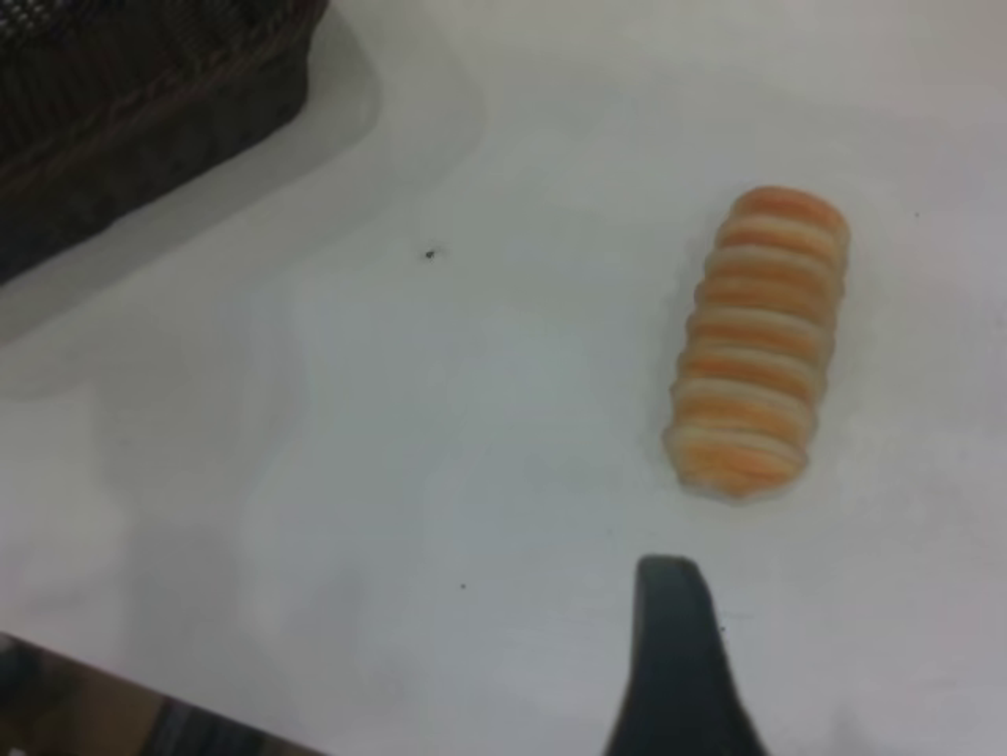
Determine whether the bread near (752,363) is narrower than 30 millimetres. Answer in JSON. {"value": false}
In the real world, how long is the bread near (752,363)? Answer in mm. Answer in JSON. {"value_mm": 147}
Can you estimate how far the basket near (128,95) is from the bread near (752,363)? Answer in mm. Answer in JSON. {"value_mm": 328}
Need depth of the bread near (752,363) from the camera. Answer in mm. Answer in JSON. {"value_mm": 417}
